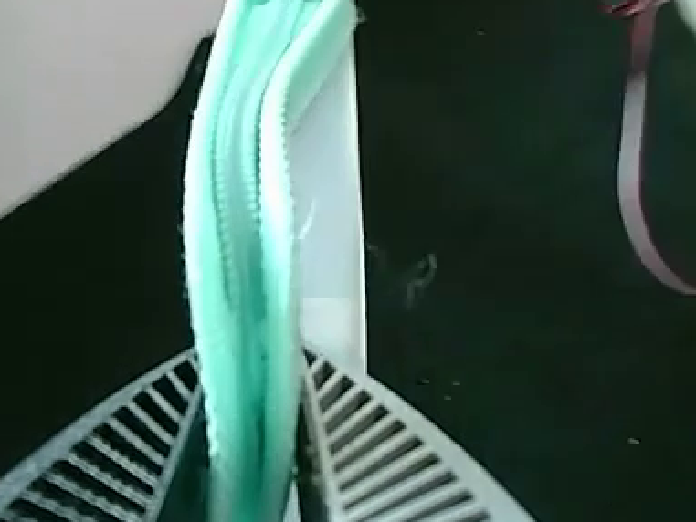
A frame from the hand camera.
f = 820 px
Input: Please report the distance between the lens and the spot at pixel (13, 146). [centimetres] A rough figure will do. Reply in plain English.
Output: That's 62 cm.
Input: Of the spot at pixel (63, 468) and the spot at pixel (103, 369), which is a longer way from the camera? Reply in plain English.
Output: Farther: the spot at pixel (103, 369)
Input: So how far away from us is the spot at pixel (548, 276) in this picture? [centimetres] A rough figure will do. Reply in plain English.
Output: It's 47 cm away.
Input: Tell me the distance between the camera and the spot at pixel (159, 95). [centimetres] A rough figure will do. Reply in plain English.
Output: 67 cm.
Input: depth of the spot at pixel (585, 322)
[centimetres] A rough figure will do. Reply in plain English.
Output: It's 44 cm away.
Input: Estimate the distance between the camera and the spot at pixel (413, 183). [centimetres] A rough figure will do. Reply in plain English.
Output: Roughly 56 cm from the viewpoint.
